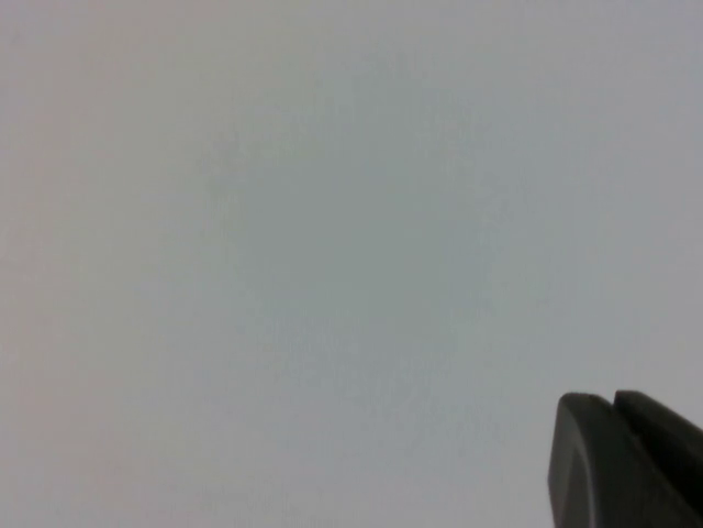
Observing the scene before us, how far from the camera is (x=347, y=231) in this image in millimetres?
319

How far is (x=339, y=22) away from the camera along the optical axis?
322 millimetres

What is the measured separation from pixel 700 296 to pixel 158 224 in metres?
0.26

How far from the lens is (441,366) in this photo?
320mm

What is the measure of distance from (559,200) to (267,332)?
0.15 metres

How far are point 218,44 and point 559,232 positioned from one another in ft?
0.61

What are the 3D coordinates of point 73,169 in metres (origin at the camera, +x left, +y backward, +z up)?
(0.132, -0.322, 0.050)

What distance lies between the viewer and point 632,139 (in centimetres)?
31.9

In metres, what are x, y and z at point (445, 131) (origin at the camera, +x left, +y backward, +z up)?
(-0.047, -0.319, 0.068)

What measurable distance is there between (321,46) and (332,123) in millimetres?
37

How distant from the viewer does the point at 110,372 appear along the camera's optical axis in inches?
12.72

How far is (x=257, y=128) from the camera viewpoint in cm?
32.0

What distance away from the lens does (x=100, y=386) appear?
12.73 inches

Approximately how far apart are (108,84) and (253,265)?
0.11 metres

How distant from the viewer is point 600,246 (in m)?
0.32

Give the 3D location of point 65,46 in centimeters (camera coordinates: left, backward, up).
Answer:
(13.6, -32.2, 10.9)

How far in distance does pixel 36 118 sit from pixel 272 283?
139 millimetres

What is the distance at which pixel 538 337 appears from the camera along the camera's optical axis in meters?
0.32
